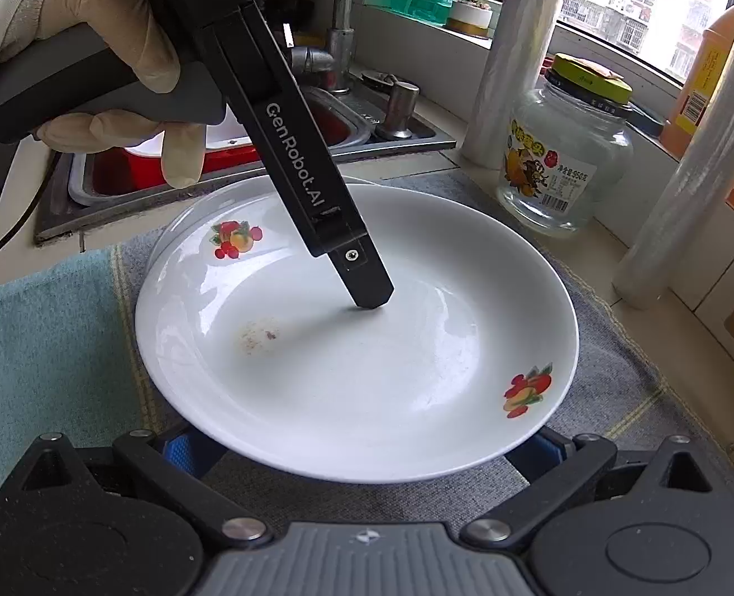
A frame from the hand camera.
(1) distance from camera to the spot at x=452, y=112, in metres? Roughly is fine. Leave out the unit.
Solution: 0.52
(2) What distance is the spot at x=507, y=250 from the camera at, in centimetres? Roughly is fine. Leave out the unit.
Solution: 18
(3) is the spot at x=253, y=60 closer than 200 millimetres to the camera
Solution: yes
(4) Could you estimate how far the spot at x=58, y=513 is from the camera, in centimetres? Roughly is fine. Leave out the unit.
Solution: 5
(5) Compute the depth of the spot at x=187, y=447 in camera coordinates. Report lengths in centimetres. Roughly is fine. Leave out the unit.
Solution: 10
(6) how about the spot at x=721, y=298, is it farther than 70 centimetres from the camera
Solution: no
